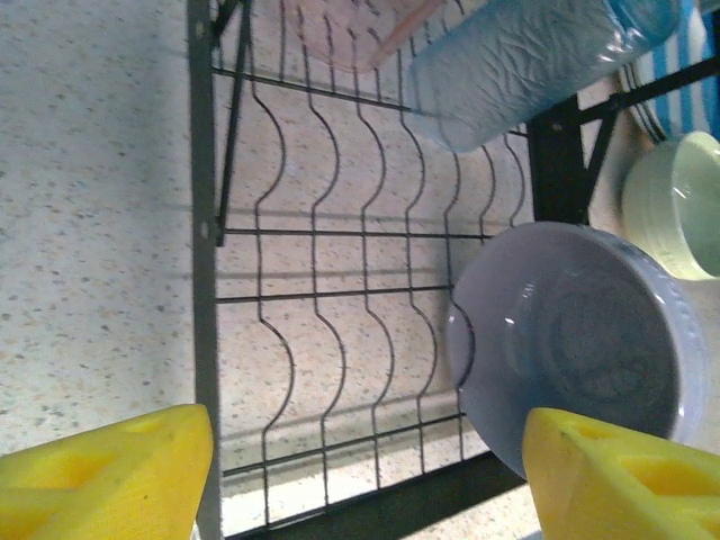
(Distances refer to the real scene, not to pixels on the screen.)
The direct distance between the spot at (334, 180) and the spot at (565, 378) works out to 201 millimetres.
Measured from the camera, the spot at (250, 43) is 275 millimetres away.
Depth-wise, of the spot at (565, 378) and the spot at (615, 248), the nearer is the spot at (615, 248).
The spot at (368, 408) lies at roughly 299 millimetres from the camera.
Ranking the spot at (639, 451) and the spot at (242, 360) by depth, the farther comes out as the spot at (242, 360).
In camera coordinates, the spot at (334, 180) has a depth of 300 millimetres.
